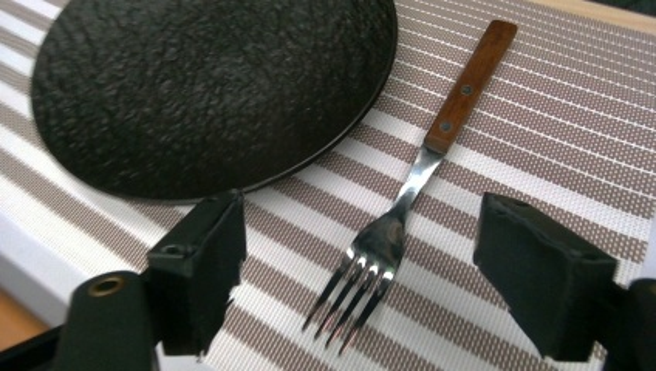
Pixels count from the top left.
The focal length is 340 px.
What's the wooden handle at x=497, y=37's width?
14 mm
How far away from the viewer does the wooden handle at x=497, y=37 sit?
189 mm
